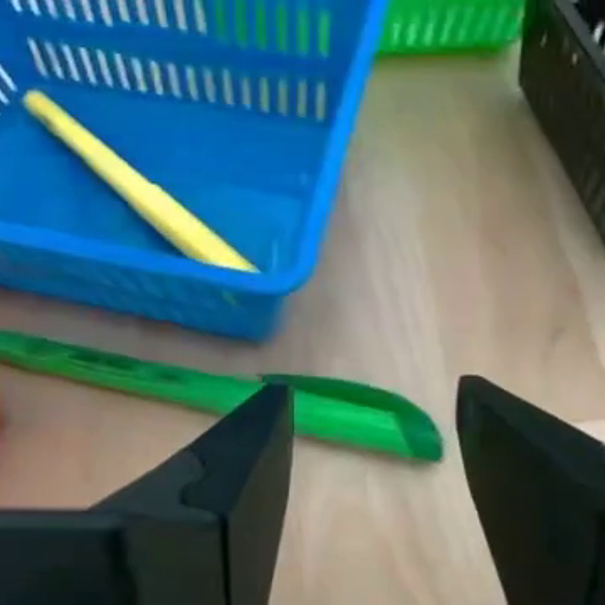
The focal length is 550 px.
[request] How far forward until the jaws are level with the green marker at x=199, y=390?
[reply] About 4.6cm
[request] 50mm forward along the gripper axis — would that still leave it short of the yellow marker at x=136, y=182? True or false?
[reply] True
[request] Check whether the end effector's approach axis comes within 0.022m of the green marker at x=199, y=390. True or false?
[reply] False
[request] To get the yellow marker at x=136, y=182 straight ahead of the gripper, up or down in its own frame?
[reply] Up
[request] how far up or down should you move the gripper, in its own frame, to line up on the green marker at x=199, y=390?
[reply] Down: 2.4cm
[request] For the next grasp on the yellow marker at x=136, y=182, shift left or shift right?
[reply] Left
